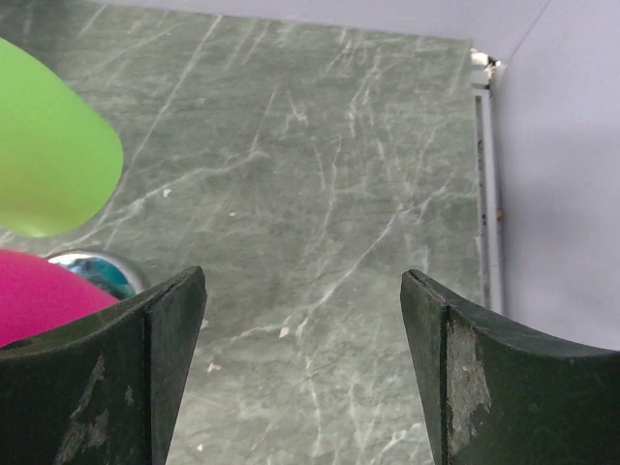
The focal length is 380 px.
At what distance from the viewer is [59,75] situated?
1.481 feet

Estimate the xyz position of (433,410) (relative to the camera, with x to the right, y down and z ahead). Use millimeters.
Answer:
(33, 51, 108)

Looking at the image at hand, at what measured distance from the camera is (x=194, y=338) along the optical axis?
13.9cm

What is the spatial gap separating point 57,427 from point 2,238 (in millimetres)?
426

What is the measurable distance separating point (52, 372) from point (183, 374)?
2.58 inches

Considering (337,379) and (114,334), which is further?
(337,379)

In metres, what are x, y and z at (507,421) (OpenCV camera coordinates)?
(0.034, 0.034, 0.067)

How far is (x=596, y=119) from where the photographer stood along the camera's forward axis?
31.9 cm

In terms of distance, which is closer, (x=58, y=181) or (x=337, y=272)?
(x=58, y=181)

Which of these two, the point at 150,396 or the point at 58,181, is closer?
the point at 150,396

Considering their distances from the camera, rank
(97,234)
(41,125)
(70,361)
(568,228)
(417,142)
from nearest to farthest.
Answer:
(70,361), (41,125), (568,228), (97,234), (417,142)

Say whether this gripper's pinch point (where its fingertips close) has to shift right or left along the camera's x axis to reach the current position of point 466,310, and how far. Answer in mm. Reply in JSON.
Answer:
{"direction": "right", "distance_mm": 42}

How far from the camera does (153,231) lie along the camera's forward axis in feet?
1.295

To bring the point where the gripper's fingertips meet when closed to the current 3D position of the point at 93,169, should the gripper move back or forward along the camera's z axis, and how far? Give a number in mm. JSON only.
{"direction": "forward", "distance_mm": 51}

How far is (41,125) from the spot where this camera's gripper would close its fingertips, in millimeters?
139

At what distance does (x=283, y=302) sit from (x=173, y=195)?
0.166 metres

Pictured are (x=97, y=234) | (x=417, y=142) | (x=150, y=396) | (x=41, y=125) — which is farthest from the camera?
(x=417, y=142)

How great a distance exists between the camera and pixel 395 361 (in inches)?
14.27

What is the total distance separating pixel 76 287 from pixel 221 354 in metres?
0.228

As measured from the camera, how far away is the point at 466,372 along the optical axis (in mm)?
83

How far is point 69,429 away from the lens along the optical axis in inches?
2.69

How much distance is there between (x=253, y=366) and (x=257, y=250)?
4.45 inches

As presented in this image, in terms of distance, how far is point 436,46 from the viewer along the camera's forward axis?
484mm

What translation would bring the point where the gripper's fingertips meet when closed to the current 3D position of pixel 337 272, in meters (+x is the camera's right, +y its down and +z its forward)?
(0.024, 0.027, 0.238)

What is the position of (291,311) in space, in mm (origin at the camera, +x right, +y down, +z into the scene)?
(-26, 80, 374)

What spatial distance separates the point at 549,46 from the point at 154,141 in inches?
17.32

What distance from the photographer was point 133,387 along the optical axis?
92mm
